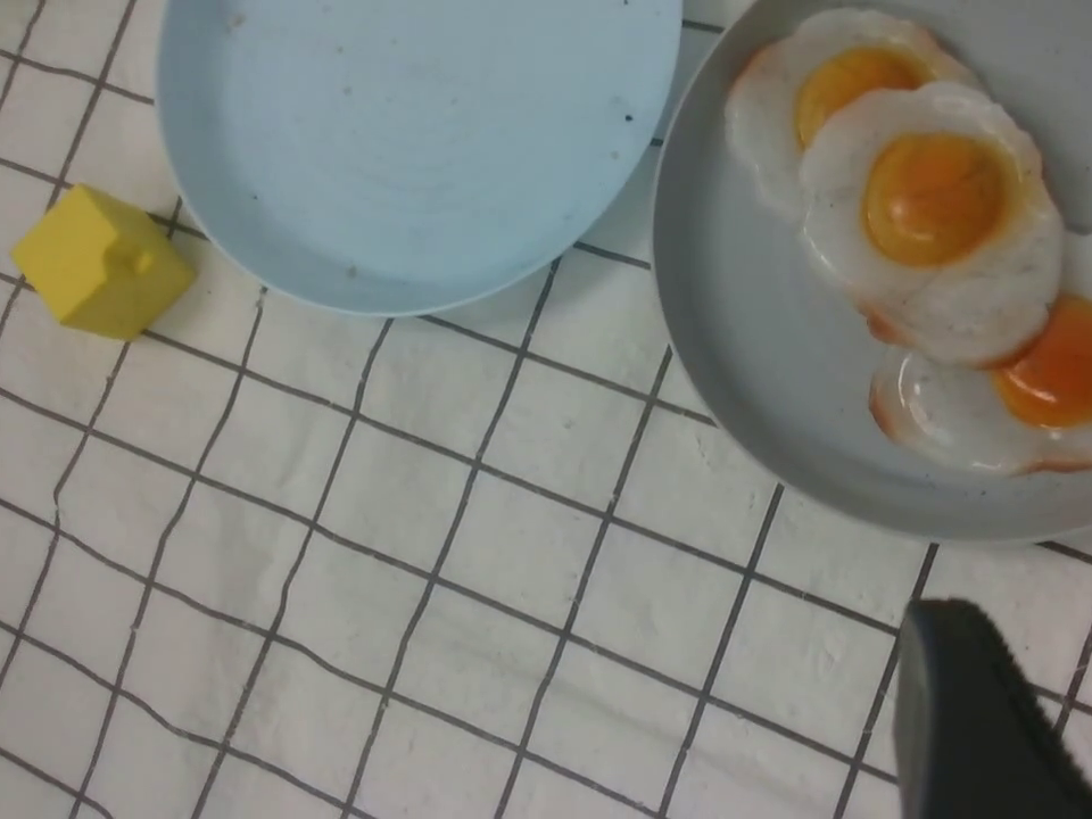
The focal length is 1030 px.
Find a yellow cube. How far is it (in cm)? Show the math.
Pixel: (102, 265)
Opposite edges: (51, 310), (150, 219)
Apparent span = sqrt((150 - 51)^2 + (310 - 219)^2) = 134 px
Real span ≈ 4.6 cm
Distance from the camera = focal length * real span / apparent span = 1030 * 4.6 / 134 = 35.4 cm
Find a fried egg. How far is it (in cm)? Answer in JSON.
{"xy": [1048, 413], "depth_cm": 29.4}
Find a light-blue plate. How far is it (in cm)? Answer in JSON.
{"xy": [405, 138], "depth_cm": 35.7}
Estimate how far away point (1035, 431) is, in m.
0.296
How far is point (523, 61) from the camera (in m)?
0.350
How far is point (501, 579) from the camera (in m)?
0.333
